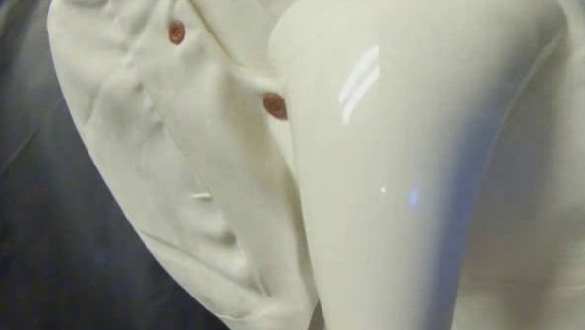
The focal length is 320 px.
Prompt: Which sits in front relative to the camera, the spot at pixel (x=163, y=181) or the spot at pixel (x=179, y=325)? Reply in plain English.
Response: The spot at pixel (x=163, y=181), by the look of it.

Prompt: How far are the spot at pixel (x=219, y=237) and the spot at pixel (x=168, y=305) from each other, in centimetres? Reply in plain English.
Response: Straight line: 36.2 centimeters.

Prompt: Tell me how far into the scene the spot at pixel (x=193, y=236) sits, measured from the camera. Report lengths in centimetres. Reply in plain English.
Response: Around 25.4 centimeters.

Prompt: I want to know how far the spot at pixel (x=219, y=237) is from the camera. Report lengths in centimetres. Reply in plain English.
Response: Its depth is about 23.5 centimeters.

Prompt: Can you tell how far the spot at pixel (x=168, y=305) is from the camera, in centimetres? Reply in plain English.
Response: Somewhere near 48.4 centimeters.

Prompt: Would you say the spot at pixel (x=270, y=202) is behind the spot at pixel (x=159, y=148), depth-wise, from the camera's view?
Response: No

Prompt: what is distance between the spot at pixel (x=163, y=181) and the spot at pixel (x=159, y=148)
Report lengths in centimetres. Reply in plain English.
Response: Estimated: 3.1 centimeters.

Prompt: Determine the distance from the spot at pixel (x=179, y=325) to the spot at pixel (x=193, y=236). Report lengths in centimetres. Reply in plain English.
Response: Just about 36.1 centimeters.

